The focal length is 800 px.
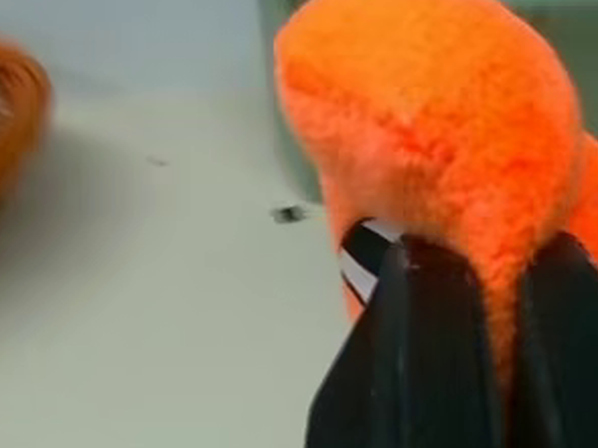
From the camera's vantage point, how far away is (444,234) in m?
0.083

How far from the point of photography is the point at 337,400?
6.9cm

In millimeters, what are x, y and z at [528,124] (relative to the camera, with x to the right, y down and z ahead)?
(25, -11, 84)

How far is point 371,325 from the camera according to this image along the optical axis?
73 millimetres

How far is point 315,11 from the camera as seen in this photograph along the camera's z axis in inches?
3.80

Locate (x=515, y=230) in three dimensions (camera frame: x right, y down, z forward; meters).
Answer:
(0.022, 0.001, 0.080)

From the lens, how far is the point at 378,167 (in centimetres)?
8.8

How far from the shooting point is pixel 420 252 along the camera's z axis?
8.2 centimetres

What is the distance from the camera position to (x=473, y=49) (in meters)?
0.087

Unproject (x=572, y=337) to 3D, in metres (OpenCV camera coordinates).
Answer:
(0.024, 0.010, 0.068)

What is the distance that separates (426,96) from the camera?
8.5 cm

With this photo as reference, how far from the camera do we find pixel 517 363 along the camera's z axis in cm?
7.2
